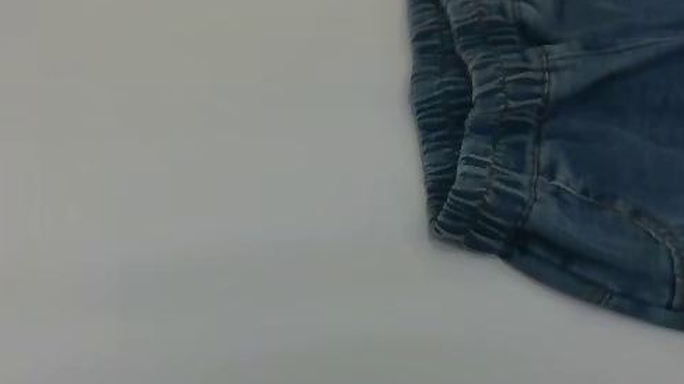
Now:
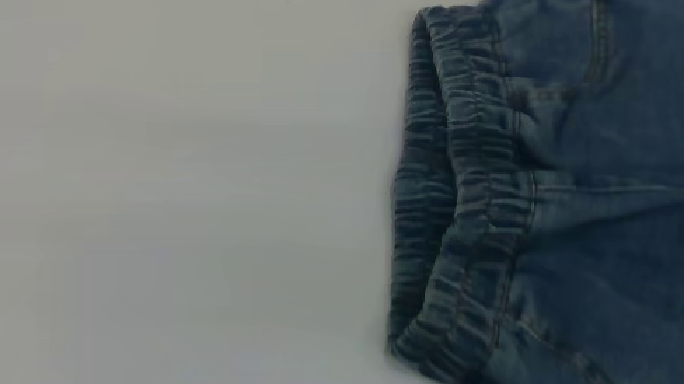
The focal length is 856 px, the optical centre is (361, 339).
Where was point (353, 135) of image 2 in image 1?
[369, 61]
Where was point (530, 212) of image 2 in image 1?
[545, 81]
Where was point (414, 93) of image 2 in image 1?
[414, 8]
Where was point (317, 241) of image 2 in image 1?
[351, 156]
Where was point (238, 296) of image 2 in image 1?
[287, 215]
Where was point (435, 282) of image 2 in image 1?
[465, 159]
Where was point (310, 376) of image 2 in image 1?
[365, 272]
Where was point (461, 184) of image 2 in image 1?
[474, 69]
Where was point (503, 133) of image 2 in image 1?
[506, 22]
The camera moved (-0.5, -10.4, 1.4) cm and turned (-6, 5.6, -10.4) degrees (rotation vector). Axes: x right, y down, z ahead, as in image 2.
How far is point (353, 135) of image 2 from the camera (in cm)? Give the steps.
Match in image 1: (369, 61)
Lens distortion: small
Without the rotation = (369, 61) rotated by (6, -5.6, 10.4) degrees = (345, -43)
Disparity in y = -43 - 135 = -178 px
Pixels from centre = -43 - 339 = -382 px
Depth = (focal length · move down - pixels from centre · move ahead) / disparity = (856 · (-10.4) - (-382) · 1.4) / (-178) = (-8902.4 - (-534.8)) / (-178) = -8367.6 / (-178) = 47.0 cm
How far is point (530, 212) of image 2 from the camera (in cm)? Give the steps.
Match in image 1: (545, 81)
Lens distortion: small
Without the rotation = (545, 81) rotated by (6, -5.6, 10.4) degrees = (516, 17)
Disparity in y = 17 - 212 = -195 px
Pixels from centre = 17 - 339 = -322 px
Depth = (focal length · move down - pixels from centre · move ahead) / disparity = (856 · (-10.4) - (-322) · 1.4) / (-195) = (-8902.4 - (-450.8)) / (-195) = -8451.6 / (-195) = 43.3 cm
